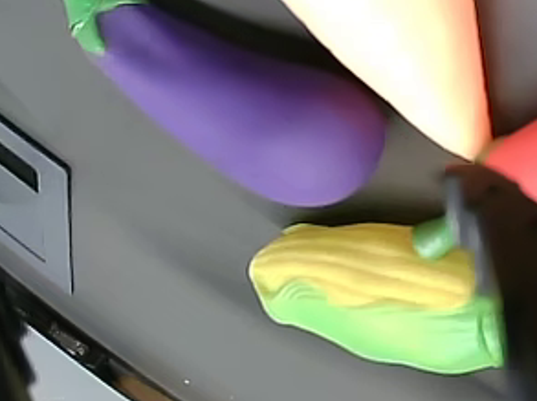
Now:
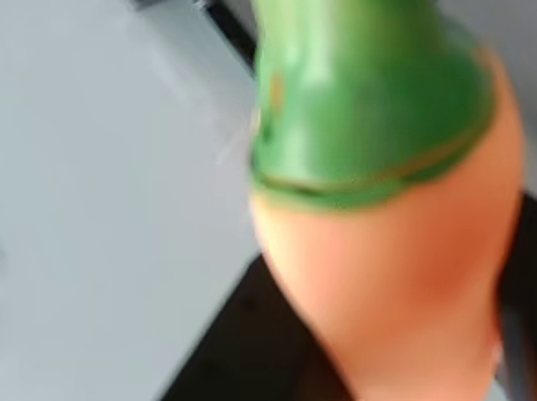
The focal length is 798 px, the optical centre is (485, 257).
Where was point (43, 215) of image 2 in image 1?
out of view
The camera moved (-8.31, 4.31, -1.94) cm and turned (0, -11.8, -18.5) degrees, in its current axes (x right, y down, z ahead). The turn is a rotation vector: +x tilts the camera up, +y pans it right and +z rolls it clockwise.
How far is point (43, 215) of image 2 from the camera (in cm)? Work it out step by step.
Same point in image 1: out of view, so can't triangulate
Estimated depth ≈ 49.0 cm
